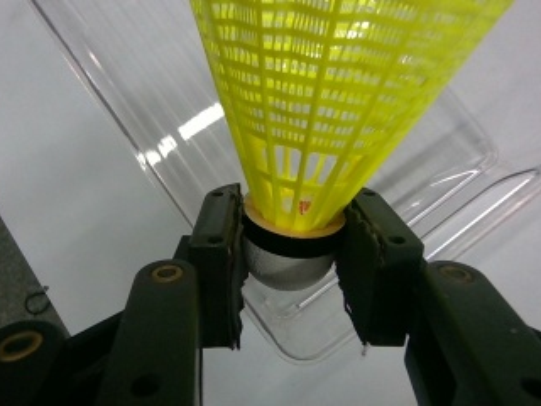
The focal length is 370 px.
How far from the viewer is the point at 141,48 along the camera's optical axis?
0.203 metres

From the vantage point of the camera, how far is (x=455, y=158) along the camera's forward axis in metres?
0.206

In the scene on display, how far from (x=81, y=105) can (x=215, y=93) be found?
2.92 inches

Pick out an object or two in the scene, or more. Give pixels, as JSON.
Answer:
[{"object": "clear tray", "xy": [438, 170]}, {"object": "shuttlecock", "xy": [337, 93]}]

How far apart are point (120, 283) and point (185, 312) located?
14.6 centimetres

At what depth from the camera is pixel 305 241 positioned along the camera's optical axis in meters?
0.084

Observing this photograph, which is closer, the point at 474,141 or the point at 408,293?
the point at 408,293

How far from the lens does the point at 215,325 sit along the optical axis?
79 mm

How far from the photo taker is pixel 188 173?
7.75 inches

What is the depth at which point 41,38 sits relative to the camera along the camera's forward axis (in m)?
0.201

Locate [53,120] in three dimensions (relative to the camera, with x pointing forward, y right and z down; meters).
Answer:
(0.197, -0.120, -0.045)

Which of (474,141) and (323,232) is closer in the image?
(323,232)

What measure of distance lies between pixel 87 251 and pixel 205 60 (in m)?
0.123

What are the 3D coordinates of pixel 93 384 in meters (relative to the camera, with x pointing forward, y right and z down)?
(0.059, -0.029, 0.030)

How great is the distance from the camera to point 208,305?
3.06 inches

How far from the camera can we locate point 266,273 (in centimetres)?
9.1

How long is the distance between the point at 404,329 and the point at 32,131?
208 mm
